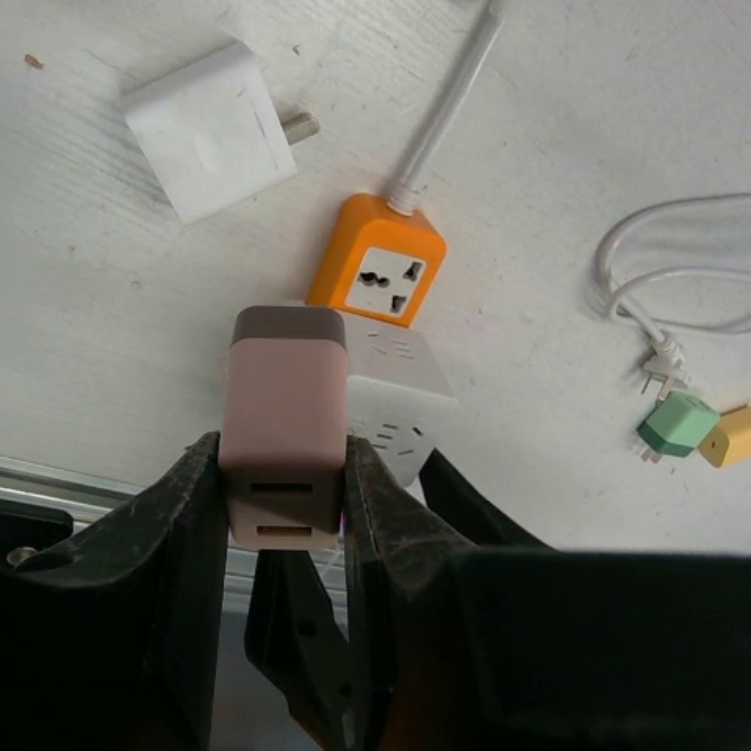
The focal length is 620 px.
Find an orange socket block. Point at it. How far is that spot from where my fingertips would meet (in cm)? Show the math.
Where the fingertips would meet: at (289, 450), depth ~ 14.9 cm
Orange socket block: at (384, 257), depth ~ 30.0 cm
Forward = object depth - fingertip depth = 30.0 - 14.9 = 15.1 cm
Right of the fingertips ~ 4.0 cm
Down from the fingertips ~ -7.7 cm
Straight-line distance = sqrt(forward**2 + right**2 + down**2) = sqrt(15.1**2 + 4.0**2 + (-7.7)**2) = 17.4 cm
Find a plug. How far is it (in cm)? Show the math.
Pixel: (207, 129)
Edges: (181, 70), (242, 198)
Span in pixels = sqrt((242 - 181)**2 + (198 - 70)**2) = 142 px
True span ~ 5.4 cm
Depth = focal length * true span / span in pixels = 620 * 5.4 / 142 = 23.6 cm
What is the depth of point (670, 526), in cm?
62.1
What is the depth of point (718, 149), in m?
0.350
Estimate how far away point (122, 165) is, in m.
0.272
